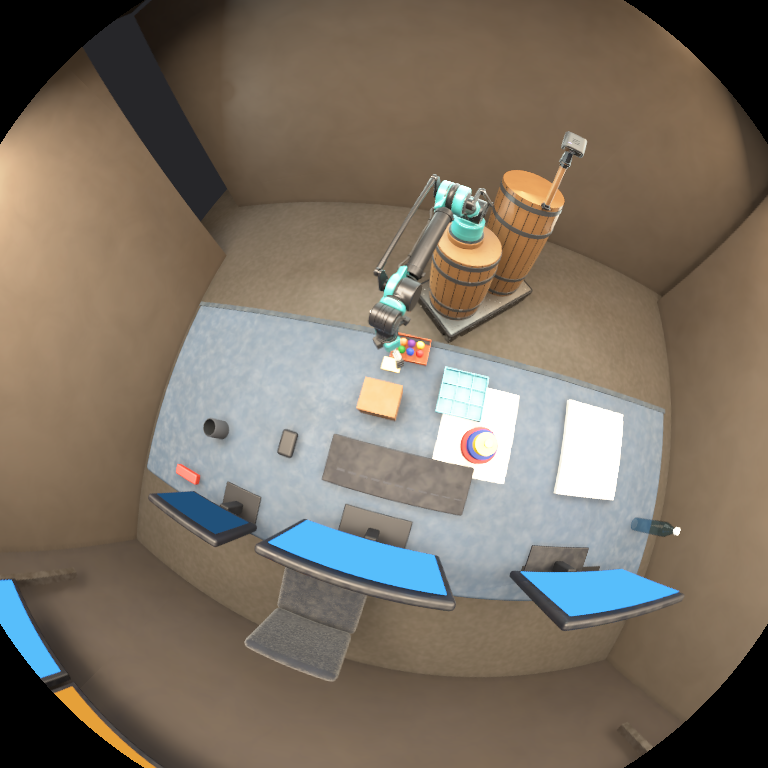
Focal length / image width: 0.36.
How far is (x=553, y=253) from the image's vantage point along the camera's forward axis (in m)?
2.084

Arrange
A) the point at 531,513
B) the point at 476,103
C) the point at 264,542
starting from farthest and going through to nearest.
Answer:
the point at 476,103 > the point at 531,513 > the point at 264,542

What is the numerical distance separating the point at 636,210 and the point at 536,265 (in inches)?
46.86

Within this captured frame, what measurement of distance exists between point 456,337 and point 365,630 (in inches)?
87.91

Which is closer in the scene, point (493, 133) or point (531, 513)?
point (531, 513)

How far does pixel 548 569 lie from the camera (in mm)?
802

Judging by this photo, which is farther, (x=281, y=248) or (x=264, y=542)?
(x=281, y=248)

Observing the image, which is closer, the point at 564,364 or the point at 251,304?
the point at 564,364

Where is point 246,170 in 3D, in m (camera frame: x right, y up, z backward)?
(-1.481, 2.300, -2.038)

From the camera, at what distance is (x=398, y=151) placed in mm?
1703

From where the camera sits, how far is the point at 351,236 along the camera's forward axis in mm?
2253

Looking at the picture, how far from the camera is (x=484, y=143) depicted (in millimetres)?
1416

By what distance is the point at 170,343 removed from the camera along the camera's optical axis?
1.967 meters

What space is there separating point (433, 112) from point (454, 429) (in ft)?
7.172

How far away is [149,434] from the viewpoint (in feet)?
6.091

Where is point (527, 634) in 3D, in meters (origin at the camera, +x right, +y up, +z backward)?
(1.096, -1.913, -1.242)

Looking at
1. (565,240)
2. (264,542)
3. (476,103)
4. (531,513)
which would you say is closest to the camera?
(264,542)

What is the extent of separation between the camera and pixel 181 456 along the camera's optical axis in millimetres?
1053

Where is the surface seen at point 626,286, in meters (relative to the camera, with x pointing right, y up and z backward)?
(2.572, 1.034, -1.950)

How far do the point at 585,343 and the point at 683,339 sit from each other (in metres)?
1.304

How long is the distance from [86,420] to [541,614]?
12.238 ft

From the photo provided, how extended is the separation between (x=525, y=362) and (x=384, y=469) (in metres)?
1.425

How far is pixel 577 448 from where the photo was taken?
91.9cm
